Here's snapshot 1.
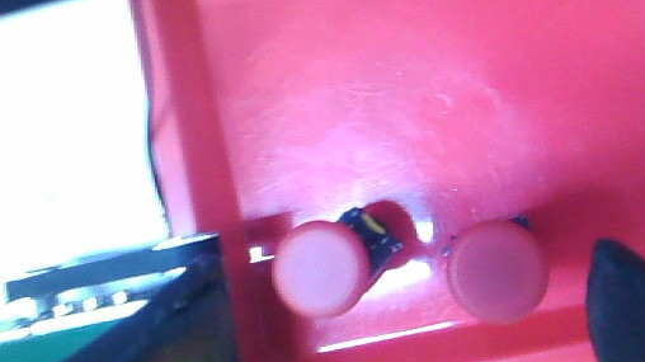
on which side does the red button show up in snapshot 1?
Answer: Right.
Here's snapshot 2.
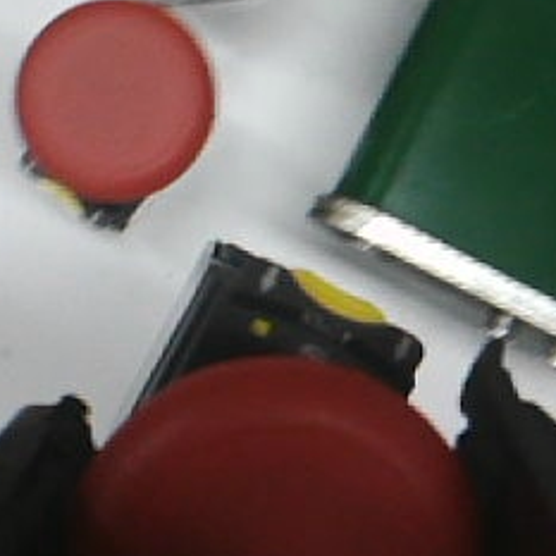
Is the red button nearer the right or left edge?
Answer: Left.
